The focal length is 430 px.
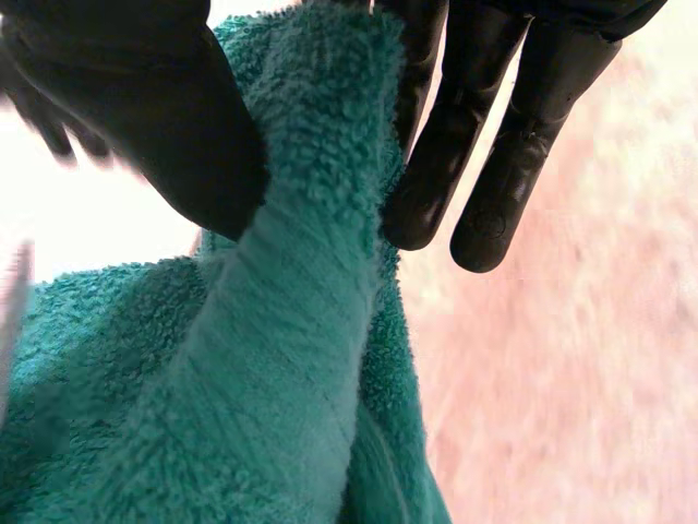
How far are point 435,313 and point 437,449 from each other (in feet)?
0.622

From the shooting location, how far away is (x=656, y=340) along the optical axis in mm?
508

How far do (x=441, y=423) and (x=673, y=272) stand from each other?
1.149 ft

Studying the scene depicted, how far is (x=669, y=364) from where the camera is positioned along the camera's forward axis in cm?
49.9

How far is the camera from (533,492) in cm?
54.0

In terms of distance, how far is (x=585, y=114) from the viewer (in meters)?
0.584

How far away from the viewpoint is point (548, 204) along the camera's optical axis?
58.8 cm

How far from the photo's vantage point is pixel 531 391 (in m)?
0.560

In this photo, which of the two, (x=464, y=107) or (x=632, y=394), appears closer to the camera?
(x=464, y=107)

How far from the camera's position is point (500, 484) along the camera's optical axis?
0.560m

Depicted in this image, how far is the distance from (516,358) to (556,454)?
4.90 inches

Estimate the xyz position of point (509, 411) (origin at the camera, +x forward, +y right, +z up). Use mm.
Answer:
(568, 219, -203)

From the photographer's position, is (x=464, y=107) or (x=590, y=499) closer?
(x=464, y=107)

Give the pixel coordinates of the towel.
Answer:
(285, 361)

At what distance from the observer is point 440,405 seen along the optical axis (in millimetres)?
611

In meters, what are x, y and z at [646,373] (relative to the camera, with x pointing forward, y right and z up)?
(0.508, 0.359, -0.138)

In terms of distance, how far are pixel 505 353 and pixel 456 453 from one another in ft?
0.507
